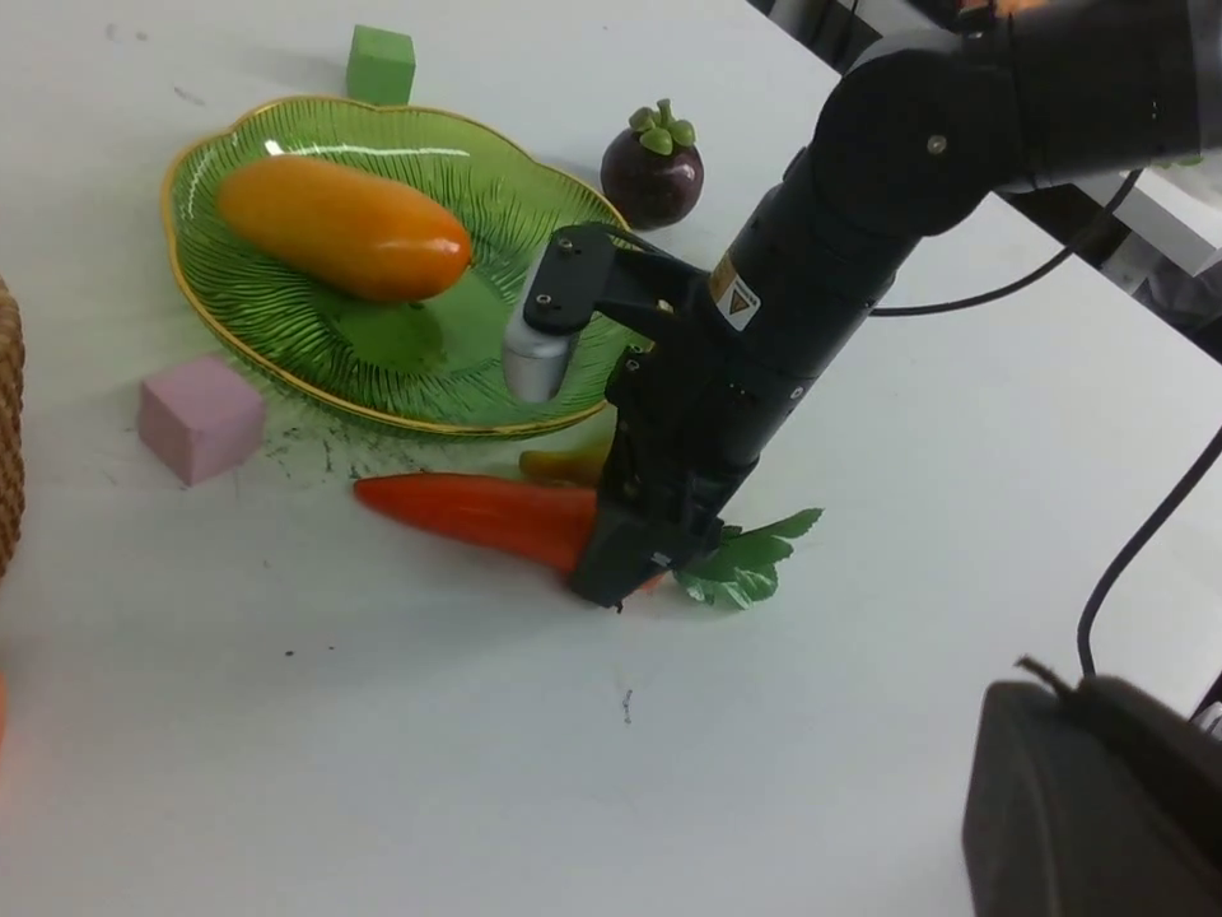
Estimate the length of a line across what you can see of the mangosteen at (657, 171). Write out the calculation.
Actual span ≈ 6.2 cm
Edge pixels: (621, 133), (692, 208)
Span in pixels = √((692 − 621)² + (208 − 133)²) = 103 px
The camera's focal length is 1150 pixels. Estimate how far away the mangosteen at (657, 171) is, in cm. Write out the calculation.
Depth = focal length × actual span / span in pixels = 1150 × 6.2 / 103 = 69.2 cm
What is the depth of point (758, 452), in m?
0.466
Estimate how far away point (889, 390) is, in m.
0.703
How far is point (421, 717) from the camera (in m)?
0.454
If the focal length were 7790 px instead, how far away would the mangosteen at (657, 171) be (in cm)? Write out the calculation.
Depth = focal length × actual span / span in pixels = 7790 × 6.2 / 103 = 468.9 cm
